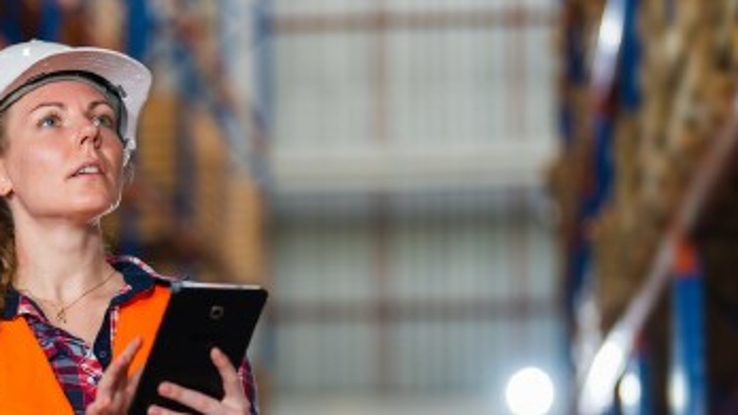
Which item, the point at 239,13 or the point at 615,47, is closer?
the point at 615,47

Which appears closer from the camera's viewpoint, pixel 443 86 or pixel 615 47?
pixel 615 47

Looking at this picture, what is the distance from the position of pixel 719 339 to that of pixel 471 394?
11835mm

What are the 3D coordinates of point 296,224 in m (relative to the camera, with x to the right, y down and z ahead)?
(-0.91, 0.21, 26.65)

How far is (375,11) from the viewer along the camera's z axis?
89.6 ft

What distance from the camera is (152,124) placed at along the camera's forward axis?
61.5ft

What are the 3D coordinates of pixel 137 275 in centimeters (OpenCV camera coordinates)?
(-28, 8, 255)

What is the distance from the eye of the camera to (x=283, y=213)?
26.7 m

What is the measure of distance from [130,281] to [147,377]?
335mm

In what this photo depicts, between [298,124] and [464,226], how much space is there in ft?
8.22

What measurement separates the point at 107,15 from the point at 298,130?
400 inches

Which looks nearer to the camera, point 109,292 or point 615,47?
point 109,292

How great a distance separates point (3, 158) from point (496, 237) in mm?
24227

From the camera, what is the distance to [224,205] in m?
22.3

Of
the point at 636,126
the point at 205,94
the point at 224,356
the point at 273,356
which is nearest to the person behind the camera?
the point at 224,356

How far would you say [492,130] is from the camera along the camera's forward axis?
88.2 ft

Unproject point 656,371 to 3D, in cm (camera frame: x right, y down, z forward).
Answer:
(248, 142, 1843)

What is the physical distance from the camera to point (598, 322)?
14.6m

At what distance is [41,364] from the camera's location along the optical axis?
7.83ft

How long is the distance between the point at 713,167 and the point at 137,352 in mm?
5737

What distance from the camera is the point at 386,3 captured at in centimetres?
2733

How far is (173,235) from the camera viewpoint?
741 inches

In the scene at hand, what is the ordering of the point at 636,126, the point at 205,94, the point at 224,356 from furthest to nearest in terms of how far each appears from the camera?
the point at 205,94, the point at 636,126, the point at 224,356
